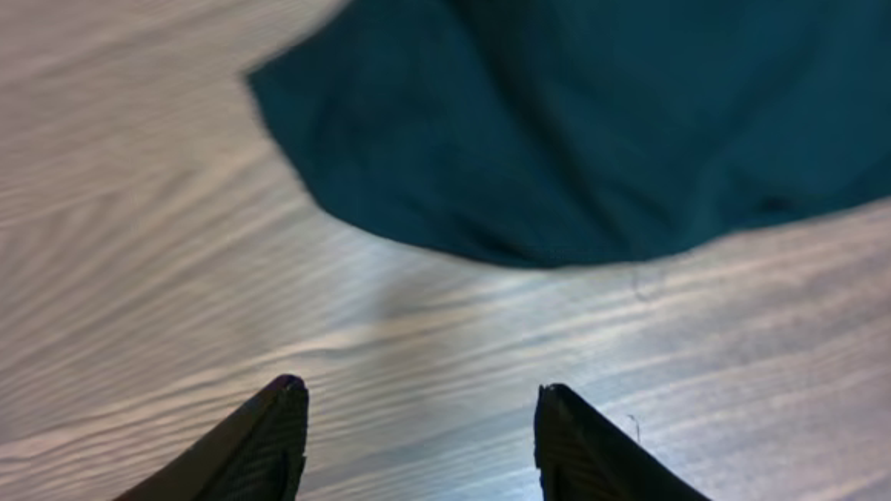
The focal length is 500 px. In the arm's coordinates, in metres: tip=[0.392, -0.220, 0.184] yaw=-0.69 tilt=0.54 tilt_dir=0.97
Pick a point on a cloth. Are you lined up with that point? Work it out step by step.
Cloth: pixel (555, 106)
Going straight down, the gripper lands at: (440, 311)
Offset right in the image ≈ 0.064 m
Offset up in the image ≈ 0.115 m
Image right, in the arm's axes = (cos(yaw), sin(yaw)) = (cos(-0.69), sin(-0.69)) = (0.771, -0.637)
Image up, in the arm's axes = (-sin(yaw), cos(yaw)) = (0.637, 0.771)
Move = offset right · image right + offset up · image up = 0.064 · (0.771, -0.637) + 0.115 · (0.637, 0.771) = (0.123, 0.048) m
New position = tip + move = (0.392, -0.220) + (0.123, 0.048) = (0.515, -0.172) m
Length of the move = √(0.123² + 0.048²) = 0.132 m
Lined up (within 0.02 m)? 0.132 ≥ 0.02, so no
